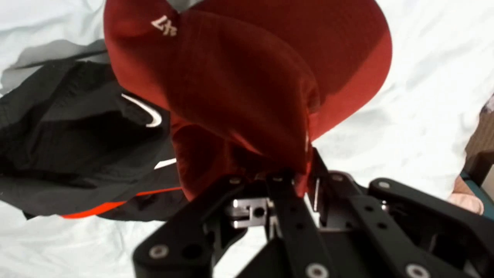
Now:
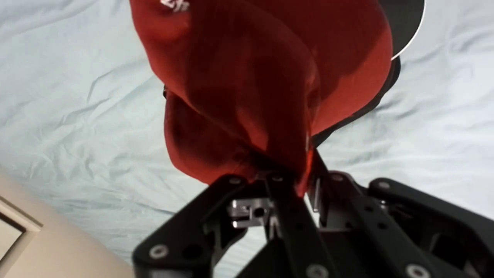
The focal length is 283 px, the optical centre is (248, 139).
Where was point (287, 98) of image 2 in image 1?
moved
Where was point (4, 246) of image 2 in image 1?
out of view
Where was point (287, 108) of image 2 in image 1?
moved
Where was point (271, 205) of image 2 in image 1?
on the gripper
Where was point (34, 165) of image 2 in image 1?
out of view
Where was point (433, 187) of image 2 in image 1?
hidden
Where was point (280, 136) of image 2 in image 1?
moved
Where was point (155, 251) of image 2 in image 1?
on the gripper
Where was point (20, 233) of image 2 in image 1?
out of view
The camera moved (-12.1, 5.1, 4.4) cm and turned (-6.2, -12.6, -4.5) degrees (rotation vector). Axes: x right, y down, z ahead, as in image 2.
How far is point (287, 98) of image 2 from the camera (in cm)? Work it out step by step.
Match in image 1: it moved, so can't triangulate
Estimated depth ≈ 13.4 cm
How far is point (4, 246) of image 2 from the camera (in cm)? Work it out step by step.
Match in image 1: out of view, so can't triangulate
Estimated depth ≈ 128.1 cm
